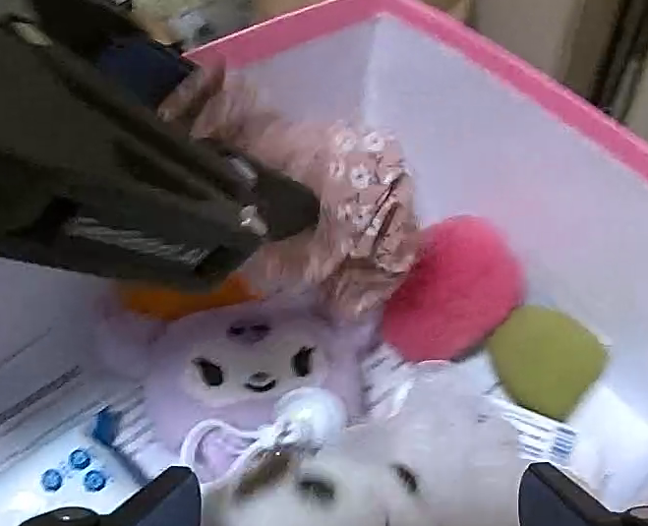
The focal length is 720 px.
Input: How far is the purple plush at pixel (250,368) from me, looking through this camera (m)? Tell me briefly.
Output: The depth is 0.248 m.
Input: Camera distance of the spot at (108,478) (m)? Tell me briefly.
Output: 0.236 m.
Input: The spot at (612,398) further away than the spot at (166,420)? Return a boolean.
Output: True
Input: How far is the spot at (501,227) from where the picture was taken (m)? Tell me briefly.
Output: Roughly 0.304 m.
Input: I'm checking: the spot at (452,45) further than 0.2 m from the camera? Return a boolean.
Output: True
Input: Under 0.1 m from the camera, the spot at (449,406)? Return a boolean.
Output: False
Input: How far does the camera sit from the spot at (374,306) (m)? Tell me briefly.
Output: Roughly 0.263 m from the viewpoint.
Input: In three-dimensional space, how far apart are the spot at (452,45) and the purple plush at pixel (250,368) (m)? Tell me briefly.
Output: I get 0.146 m.
